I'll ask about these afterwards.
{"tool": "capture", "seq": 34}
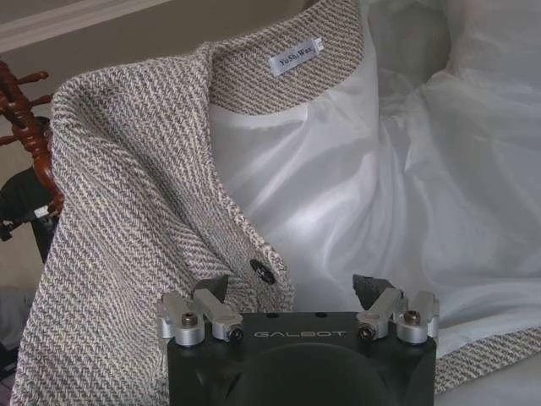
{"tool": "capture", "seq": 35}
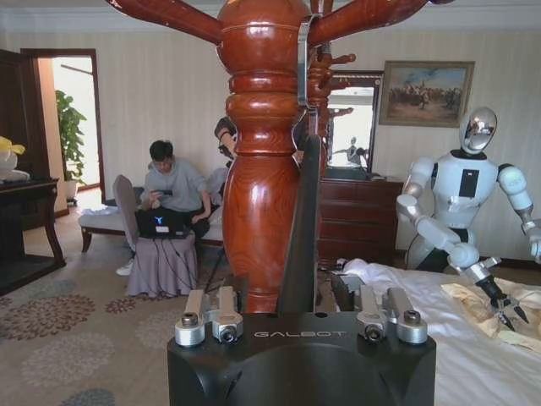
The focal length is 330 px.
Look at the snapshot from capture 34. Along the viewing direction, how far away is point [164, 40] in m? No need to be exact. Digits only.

3.2

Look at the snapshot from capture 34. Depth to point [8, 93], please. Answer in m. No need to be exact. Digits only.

1.1

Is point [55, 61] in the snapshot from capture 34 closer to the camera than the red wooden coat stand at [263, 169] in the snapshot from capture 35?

no

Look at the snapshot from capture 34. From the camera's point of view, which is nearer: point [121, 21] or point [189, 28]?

point [121, 21]

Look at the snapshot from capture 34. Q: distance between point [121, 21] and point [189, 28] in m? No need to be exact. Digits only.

0.7

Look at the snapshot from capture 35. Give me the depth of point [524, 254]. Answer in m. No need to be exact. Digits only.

3.4

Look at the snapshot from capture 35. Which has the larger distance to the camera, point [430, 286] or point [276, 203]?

point [430, 286]

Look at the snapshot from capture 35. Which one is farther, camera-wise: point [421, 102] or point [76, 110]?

point [76, 110]

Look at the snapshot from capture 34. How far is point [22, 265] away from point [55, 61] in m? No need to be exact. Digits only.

2.0

